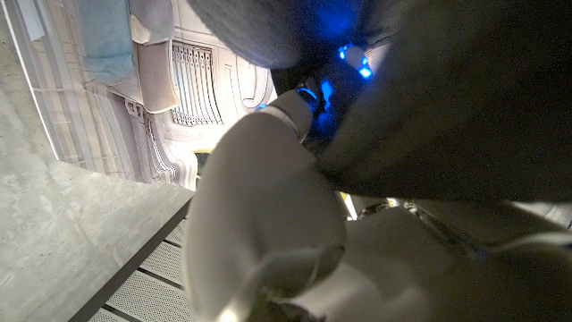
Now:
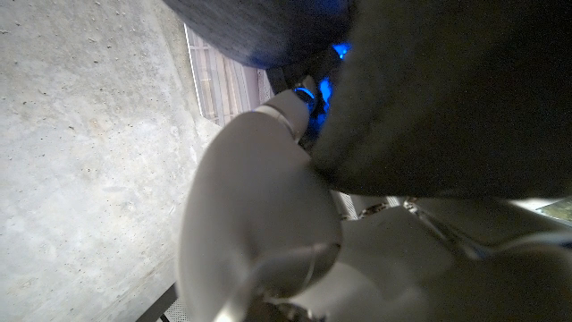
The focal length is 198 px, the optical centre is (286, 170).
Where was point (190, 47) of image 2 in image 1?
[36, 89]
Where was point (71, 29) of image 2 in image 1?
out of view
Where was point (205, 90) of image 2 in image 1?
[61, 134]
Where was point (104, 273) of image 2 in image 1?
out of view
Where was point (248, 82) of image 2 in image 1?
[122, 129]
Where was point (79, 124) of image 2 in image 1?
out of view
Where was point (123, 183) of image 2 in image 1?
out of view
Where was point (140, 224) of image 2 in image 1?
out of view
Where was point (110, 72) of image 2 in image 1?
out of view
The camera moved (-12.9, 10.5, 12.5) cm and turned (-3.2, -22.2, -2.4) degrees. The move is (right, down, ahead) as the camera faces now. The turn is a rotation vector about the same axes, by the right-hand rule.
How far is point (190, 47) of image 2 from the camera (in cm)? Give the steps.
In image 1: (36, 89)
Lens distortion: small, but non-square pixels can throw off triangulation
Estimated depth ≈ 68.8 cm
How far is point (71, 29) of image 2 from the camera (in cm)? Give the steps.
In image 1: out of view, so can't triangulate
Estimated depth ≈ 52.9 cm
